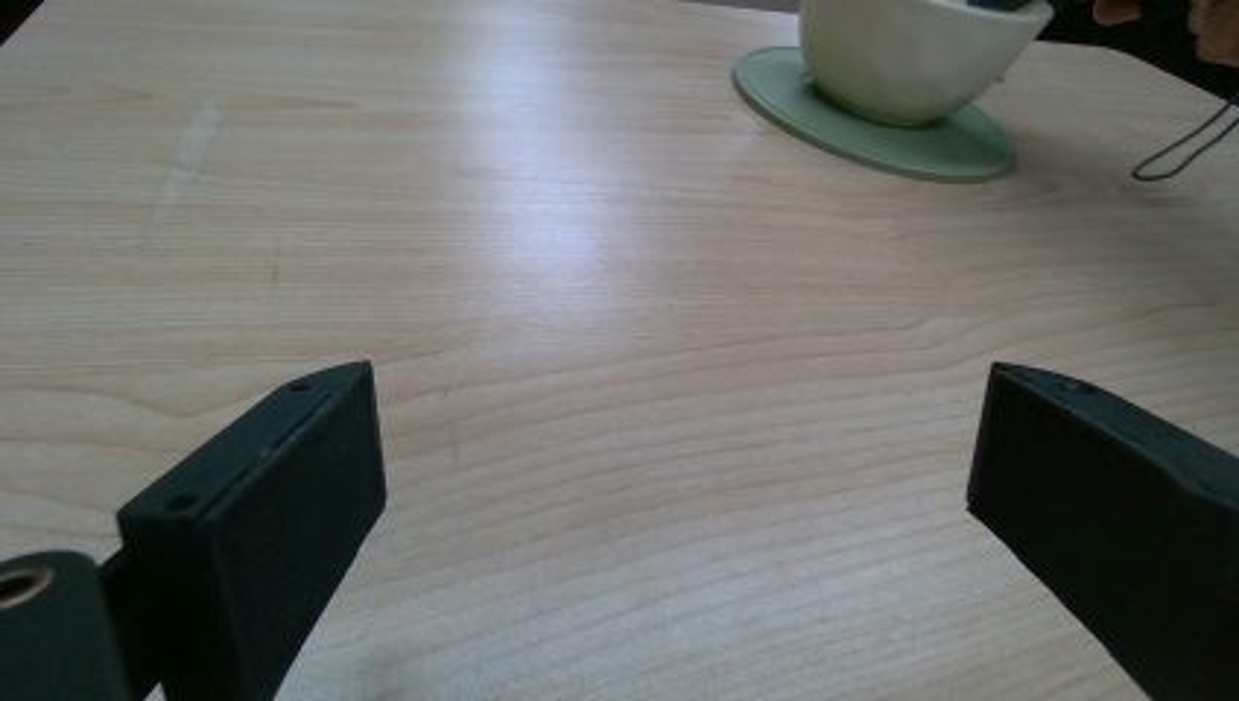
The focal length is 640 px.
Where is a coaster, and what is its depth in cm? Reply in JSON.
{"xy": [957, 150], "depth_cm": 32.7}
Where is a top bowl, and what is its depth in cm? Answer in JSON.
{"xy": [904, 56], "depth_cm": 29.4}
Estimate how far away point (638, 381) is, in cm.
17.6
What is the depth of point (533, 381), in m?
0.169
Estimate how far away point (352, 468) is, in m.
0.085
